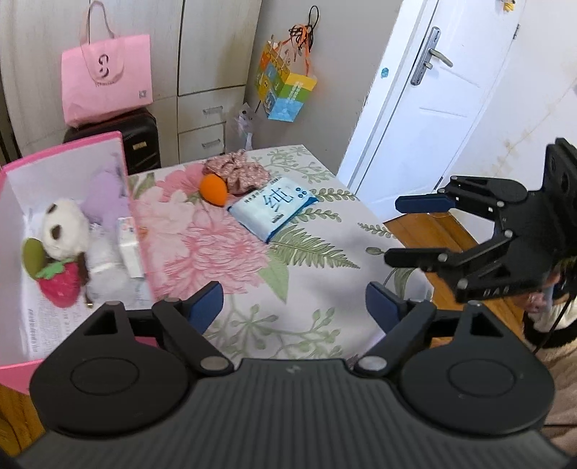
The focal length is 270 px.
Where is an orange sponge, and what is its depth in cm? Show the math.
Location: (213, 191)
Edges: (208, 202), (220, 177)
Apparent size = √((220 - 208)² + (202 - 177)²) = 28 px
Actual size ≈ 4.0 cm
Distance from the camera = focal length × actual size / apparent size = 270 × 4.0 / 28 = 38.6 cm
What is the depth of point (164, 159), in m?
1.135
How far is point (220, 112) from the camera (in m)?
1.173
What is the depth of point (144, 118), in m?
0.764
